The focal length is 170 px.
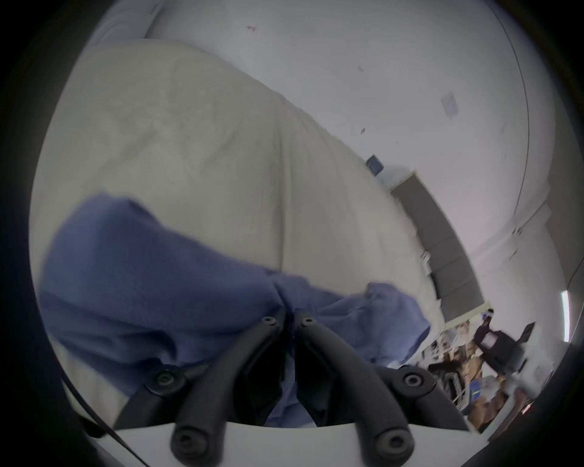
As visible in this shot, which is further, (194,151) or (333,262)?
(333,262)

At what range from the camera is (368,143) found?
1.100 metres

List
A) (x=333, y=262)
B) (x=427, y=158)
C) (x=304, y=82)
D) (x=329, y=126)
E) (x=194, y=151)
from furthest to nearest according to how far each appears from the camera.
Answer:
(x=427, y=158), (x=329, y=126), (x=304, y=82), (x=333, y=262), (x=194, y=151)

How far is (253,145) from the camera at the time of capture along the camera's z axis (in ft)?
0.780

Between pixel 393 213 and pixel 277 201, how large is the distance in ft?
2.809

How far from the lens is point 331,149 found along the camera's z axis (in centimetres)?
59.7

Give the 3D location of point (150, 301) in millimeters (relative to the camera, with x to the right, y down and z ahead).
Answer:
(-86, 41, 76)

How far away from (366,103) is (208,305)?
4.284 feet

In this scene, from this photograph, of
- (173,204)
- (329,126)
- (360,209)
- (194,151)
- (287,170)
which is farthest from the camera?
(329,126)

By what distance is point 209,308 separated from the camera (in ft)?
0.311

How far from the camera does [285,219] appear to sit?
20.8 centimetres

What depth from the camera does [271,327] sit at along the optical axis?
0.079 metres

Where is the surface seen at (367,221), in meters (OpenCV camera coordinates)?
(0.206, -0.035, 0.441)

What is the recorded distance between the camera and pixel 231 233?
14.8 centimetres

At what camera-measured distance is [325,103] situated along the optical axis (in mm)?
877

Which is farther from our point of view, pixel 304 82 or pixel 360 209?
pixel 304 82

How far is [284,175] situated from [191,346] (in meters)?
0.243

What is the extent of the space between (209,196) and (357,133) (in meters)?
1.246

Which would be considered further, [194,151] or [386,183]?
[386,183]

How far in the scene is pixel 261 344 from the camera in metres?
0.066

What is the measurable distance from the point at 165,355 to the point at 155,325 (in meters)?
0.021

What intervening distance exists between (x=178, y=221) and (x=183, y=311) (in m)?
0.070

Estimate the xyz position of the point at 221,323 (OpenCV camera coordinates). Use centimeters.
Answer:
(-4.5, 5.7, 9.5)
